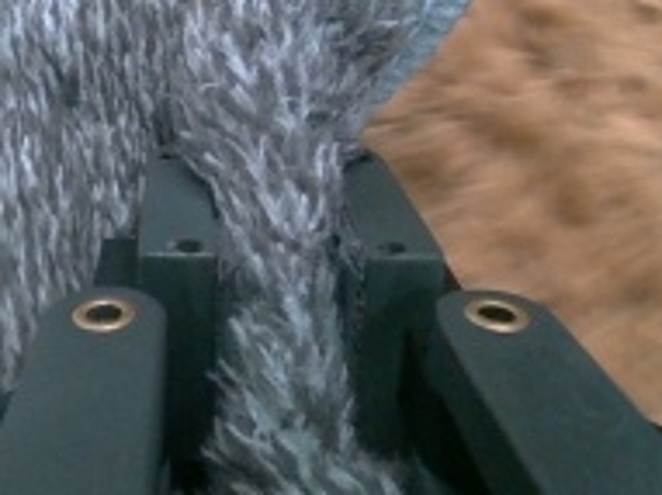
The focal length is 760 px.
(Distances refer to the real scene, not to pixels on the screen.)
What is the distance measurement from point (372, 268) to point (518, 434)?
27mm

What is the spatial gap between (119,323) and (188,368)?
0.045 ft

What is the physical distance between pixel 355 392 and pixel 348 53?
0.154 feet

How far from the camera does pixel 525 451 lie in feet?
0.20

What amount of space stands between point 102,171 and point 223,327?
0.197 feet

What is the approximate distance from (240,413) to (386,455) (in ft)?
0.06

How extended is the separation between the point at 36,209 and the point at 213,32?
0.170 ft

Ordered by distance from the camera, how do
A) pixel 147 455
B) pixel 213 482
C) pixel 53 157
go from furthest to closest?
pixel 53 157 > pixel 213 482 > pixel 147 455

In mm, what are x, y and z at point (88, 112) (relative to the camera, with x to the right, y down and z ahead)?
(-47, -26, 140)

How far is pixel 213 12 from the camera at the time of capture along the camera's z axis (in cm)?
9.9

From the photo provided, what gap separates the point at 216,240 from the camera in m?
0.09

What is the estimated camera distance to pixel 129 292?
7.9 centimetres

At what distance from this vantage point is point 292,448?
8.4 centimetres

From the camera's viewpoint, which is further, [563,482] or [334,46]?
[334,46]

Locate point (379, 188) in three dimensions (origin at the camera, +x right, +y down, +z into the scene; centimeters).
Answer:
(0.6, -0.8, 10.2)

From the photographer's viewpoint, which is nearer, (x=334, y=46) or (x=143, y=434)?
(x=143, y=434)

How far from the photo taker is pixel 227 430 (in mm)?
86

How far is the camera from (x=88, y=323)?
7.3 centimetres

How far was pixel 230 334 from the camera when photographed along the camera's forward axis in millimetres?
88

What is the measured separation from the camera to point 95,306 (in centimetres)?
7.6

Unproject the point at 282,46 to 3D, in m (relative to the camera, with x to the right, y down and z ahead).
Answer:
(-0.007, -0.027, 0.099)

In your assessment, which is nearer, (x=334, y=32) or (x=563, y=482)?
(x=563, y=482)

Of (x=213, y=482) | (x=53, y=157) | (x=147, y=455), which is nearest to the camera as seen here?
(x=147, y=455)
